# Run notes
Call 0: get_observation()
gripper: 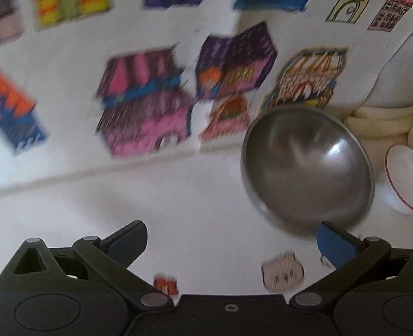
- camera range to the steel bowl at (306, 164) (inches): 9.2
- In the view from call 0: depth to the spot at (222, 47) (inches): 6.0
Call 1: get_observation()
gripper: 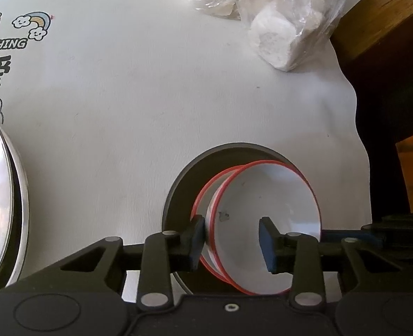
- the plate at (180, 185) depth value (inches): 6.5
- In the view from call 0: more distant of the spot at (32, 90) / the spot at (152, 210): spot at (152, 210)
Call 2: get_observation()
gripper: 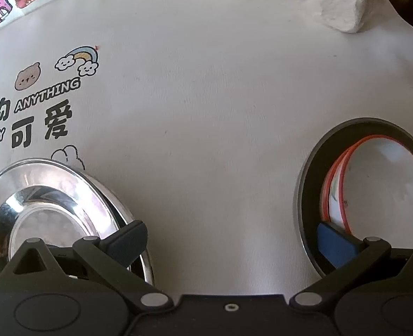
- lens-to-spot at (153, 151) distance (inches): 8.2
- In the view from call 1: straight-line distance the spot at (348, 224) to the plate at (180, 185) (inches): 8.4
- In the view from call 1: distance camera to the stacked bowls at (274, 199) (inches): 7.0
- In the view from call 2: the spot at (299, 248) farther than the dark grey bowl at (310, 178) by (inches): 1.5
